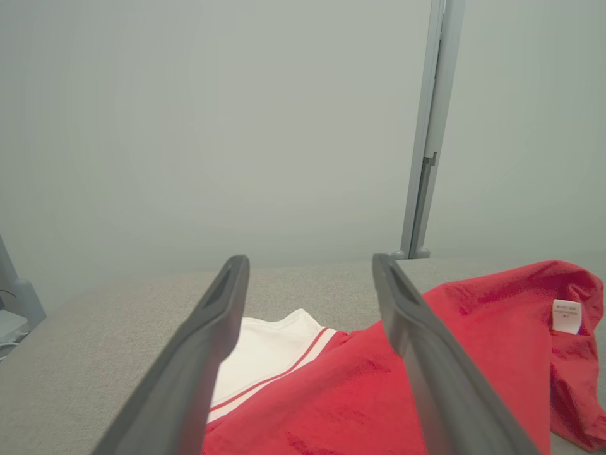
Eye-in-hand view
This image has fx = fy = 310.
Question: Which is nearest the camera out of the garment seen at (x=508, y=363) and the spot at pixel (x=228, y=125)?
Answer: garment seen at (x=508, y=363)

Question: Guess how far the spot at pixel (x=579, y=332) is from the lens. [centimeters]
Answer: 27.1

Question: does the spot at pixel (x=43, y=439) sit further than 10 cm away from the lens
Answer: yes

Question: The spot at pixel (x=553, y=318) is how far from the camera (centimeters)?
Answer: 28.7

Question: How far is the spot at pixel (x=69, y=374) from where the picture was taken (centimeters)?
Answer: 31.5

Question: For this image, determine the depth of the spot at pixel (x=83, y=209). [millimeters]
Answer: 691

